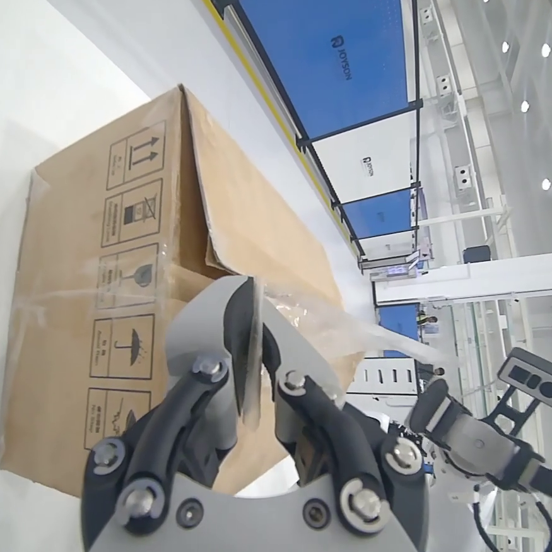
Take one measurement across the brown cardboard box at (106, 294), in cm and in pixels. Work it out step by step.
Actual size ≈ 25.0 cm
Opposite edges: (7, 367), (265, 180)
Size in pixels = √((265 - 7)² + (367 - 180)²) = 319 px
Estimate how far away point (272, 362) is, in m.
0.107
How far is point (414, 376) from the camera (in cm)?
290.2
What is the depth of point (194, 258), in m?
0.177
